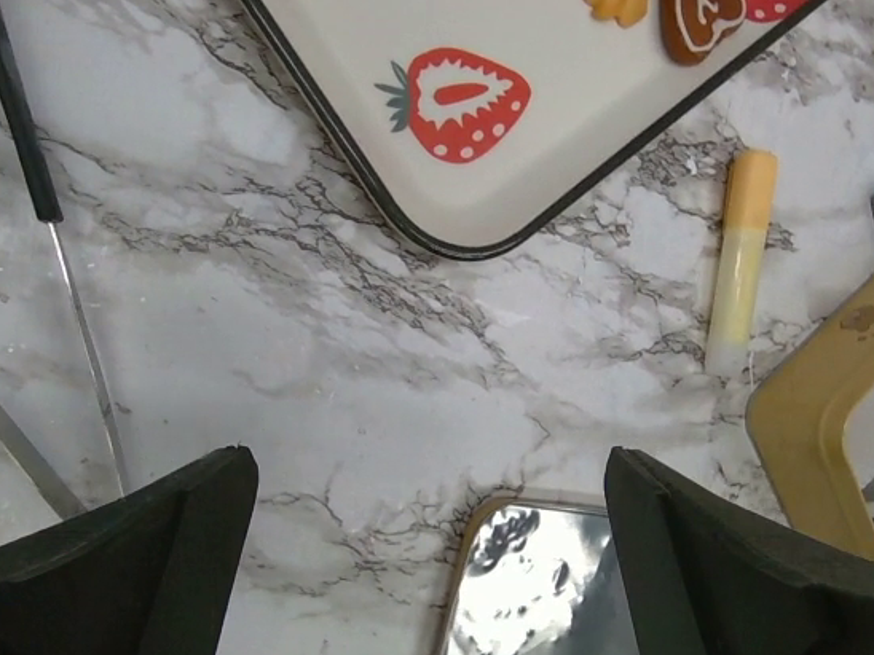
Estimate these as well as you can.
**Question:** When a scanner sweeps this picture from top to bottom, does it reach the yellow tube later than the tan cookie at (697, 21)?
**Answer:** yes

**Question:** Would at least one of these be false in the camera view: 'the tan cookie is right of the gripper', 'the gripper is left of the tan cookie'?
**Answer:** no

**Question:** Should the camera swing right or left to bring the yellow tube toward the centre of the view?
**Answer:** right

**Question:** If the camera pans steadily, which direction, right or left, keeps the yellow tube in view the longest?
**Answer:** right

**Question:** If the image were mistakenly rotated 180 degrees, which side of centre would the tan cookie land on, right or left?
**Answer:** left

